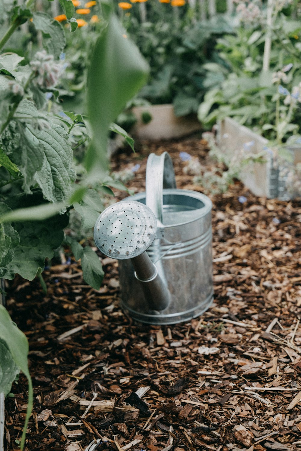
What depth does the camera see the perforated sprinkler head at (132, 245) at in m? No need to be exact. 1.1 meters
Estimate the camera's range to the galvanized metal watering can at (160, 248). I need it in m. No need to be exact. 1.3 meters
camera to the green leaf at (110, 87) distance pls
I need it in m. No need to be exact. 0.7 meters
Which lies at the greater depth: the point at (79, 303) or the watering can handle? the point at (79, 303)
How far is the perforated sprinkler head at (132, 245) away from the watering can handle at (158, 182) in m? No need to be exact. 0.2 meters
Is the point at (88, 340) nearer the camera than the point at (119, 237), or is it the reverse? the point at (119, 237)
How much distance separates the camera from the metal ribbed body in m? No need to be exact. 1.3 meters
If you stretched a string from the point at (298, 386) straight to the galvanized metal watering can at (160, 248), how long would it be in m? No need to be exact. 0.4 meters
